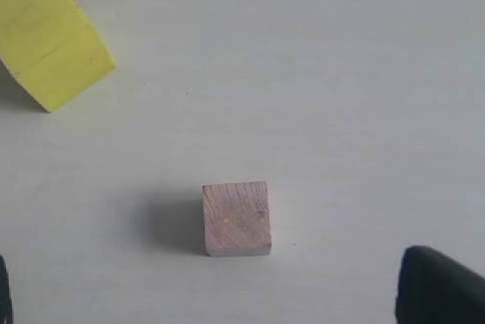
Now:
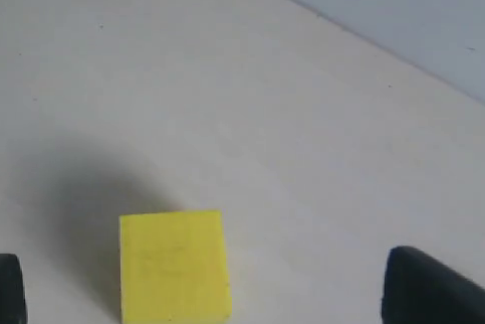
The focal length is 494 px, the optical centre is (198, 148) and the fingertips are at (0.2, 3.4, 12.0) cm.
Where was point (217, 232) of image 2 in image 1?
out of view
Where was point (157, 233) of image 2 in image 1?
[6, 7]
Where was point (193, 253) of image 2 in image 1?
[42, 3]
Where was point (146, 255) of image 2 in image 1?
[4, 25]
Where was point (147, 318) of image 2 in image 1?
[30, 62]
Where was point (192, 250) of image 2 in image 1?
[38, 2]
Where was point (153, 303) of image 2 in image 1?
[29, 51]
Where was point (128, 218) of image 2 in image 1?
out of view
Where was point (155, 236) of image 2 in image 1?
[5, 10]
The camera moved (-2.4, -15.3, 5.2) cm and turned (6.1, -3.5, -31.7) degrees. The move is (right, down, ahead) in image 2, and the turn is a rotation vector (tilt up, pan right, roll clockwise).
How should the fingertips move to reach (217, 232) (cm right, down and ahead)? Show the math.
In image 1: out of view, so can't triangulate
Depth by eye ≈ 28.6 cm
Right of the camera = (x - centre x) * depth / focal length = (217 - 198) * 28.6 / 494 = 1.1 cm
Down from the camera = (y - centre y) * depth / focal length = (232 - 148) * 28.6 / 494 = 4.9 cm
Offset = (right, down, depth) - fingertips = (1.1, 4.9, 28.6) - (0.2, 3.4, 12.0) = (0.9, 1.5, 16.6) cm
Between the fingers? no
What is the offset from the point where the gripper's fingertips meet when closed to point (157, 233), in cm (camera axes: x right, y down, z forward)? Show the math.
In image 1: (6, 7)
Lens distortion: small
Without the rotation = (6, 7) rotated by (-6.1, 3.5, 31.7) degrees = (127, -6)
Parallax in y = -6 - 233 = -239 px
Pixels from centre = -6 - 148 = -154 px
Depth = (focal length * move down - pixels from centre * move ahead) / parallax = (494 * (-15.3) - (-154) * 5.2) / (-239) = (-7558.2 - (-800.8)) / (-239) = -6757.4 / (-239) = 28.3 cm
Right of the camera = (x - centre x) * depth / focal length = (157 - 198) * 28.3 / 494 = -2.3 cm
Down from the camera = (y - centre y) * depth / focal length = (233 - 148) * 28.3 / 494 = 4.9 cm
Offset = (right, down, depth) - fingertips = (-2.3, 4.9, 28.3) - (0.2, 3.4, 12.0) = (-2.5, 1.5, 16.3) cm
Between the fingers? no
